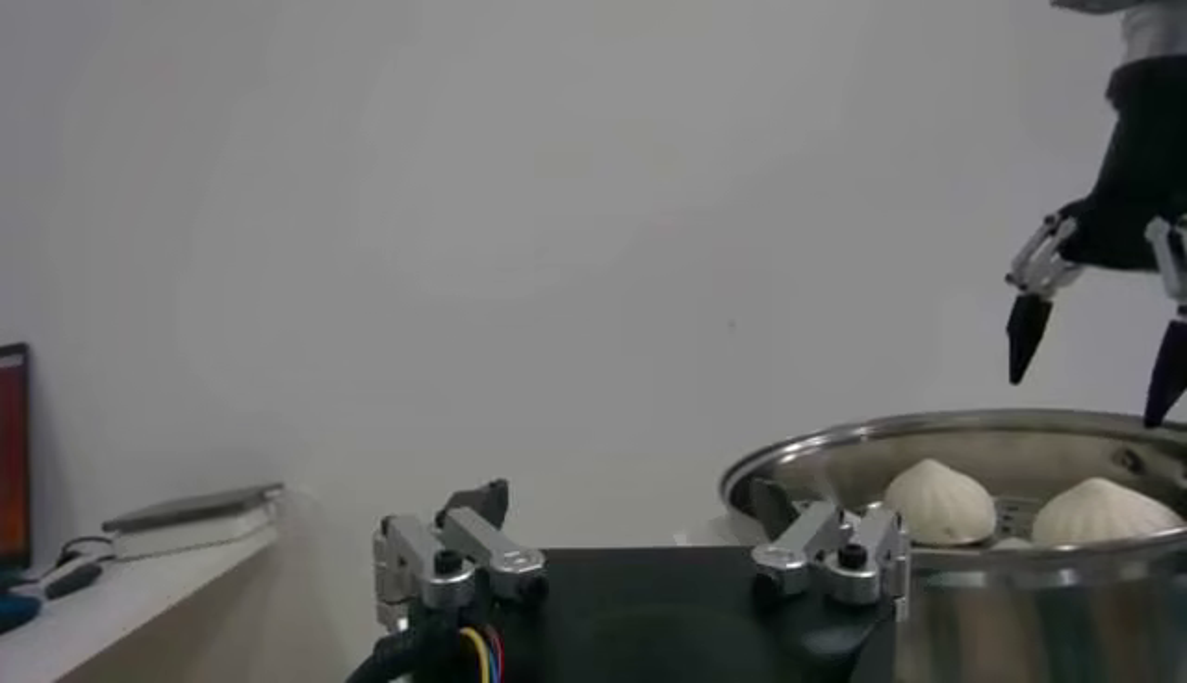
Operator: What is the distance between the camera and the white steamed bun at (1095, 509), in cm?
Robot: About 35.4 centimetres
